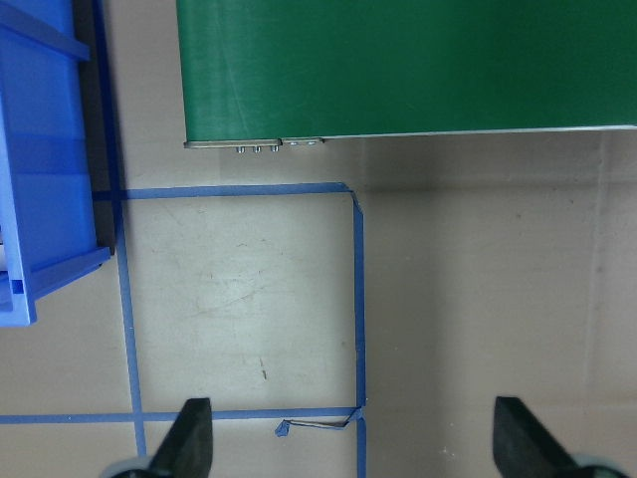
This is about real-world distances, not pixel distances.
how far away is the spot at <342, 408> from the spot at <396, 116>
Reply in plain English.
=> The Euclidean distance from the spot at <396, 116> to the spot at <342, 408> measures 307 mm.
how far away is the spot at <273, 215> from the spot at <187, 409>
Reply in plain English.
=> The Euclidean distance from the spot at <187, 409> to the spot at <273, 215> measures 333 mm.
how far away is the spot at <575, 213> from the spot at <135, 248>
Reply in plain English.
=> The Euclidean distance from the spot at <135, 248> to the spot at <575, 213> measures 442 mm.
Now determine: the spot at <187, 409> or the spot at <396, 116>, which is farther from the camera? Reply in plain English.
=> Of the spot at <187, 409> and the spot at <396, 116>, the one farther from the camera is the spot at <396, 116>.
Looking at this photo, what's the depth of the spot at <135, 248>? Reply in plain English.
=> From the viewpoint of this photo, the spot at <135, 248> is 465 mm away.
How far does the spot at <192, 383> lie from the point of view of this shot? Reply in plain English.
=> The scene depth at the spot at <192, 383> is 489 mm.
